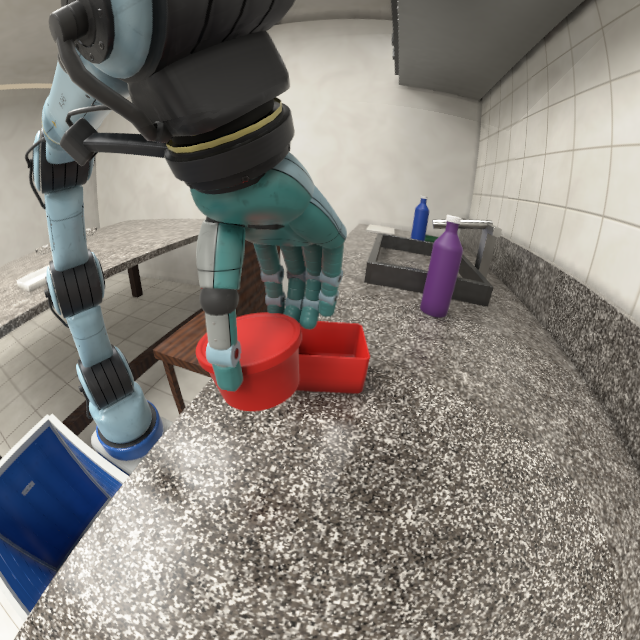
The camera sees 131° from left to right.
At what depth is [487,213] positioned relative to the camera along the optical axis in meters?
1.657

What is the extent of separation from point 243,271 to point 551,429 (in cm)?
101.2

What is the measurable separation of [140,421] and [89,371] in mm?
185

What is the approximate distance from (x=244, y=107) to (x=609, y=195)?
3.440 ft

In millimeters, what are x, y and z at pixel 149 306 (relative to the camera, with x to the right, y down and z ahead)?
(-1838, -146, 2625)

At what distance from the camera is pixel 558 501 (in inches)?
9.96

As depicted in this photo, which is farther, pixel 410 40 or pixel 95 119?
pixel 410 40

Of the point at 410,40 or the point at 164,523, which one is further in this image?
the point at 410,40

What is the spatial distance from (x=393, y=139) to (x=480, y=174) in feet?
2.602

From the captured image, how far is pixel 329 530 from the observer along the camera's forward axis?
26.3 centimetres

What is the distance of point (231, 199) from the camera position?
123 mm

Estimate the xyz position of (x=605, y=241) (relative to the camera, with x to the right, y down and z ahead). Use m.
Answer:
(0.882, -0.242, 0.512)

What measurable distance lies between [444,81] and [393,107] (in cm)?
52.7

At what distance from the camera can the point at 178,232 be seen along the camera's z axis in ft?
5.613

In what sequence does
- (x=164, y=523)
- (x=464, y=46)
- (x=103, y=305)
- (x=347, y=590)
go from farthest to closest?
1. (x=103, y=305)
2. (x=464, y=46)
3. (x=164, y=523)
4. (x=347, y=590)

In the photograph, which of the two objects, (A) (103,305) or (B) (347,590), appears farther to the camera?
(A) (103,305)

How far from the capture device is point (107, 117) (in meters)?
2.380

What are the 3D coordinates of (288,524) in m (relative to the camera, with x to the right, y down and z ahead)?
(-0.037, 0.241, 0.267)

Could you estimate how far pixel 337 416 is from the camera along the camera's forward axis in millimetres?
434

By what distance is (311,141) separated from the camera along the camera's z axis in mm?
2168

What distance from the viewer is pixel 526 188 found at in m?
1.057

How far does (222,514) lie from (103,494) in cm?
96.6

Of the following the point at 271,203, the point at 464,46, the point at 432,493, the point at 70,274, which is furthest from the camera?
the point at 464,46
